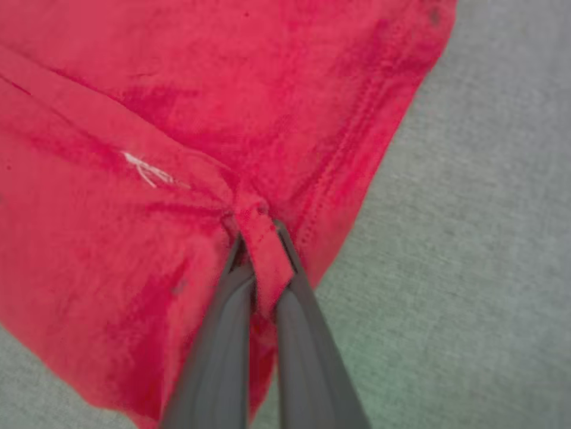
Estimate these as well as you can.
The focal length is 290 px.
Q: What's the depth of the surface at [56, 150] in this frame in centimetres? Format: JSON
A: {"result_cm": 10.0}
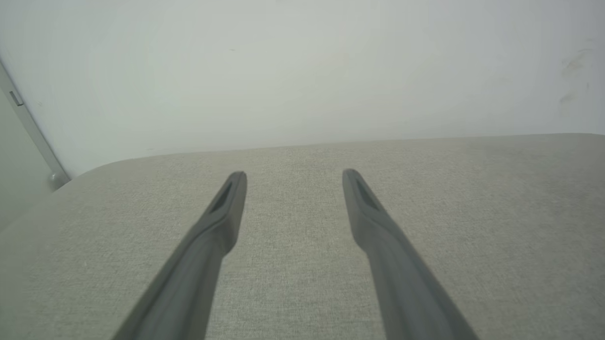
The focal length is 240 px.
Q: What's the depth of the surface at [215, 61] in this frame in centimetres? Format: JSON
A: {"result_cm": 54.2}
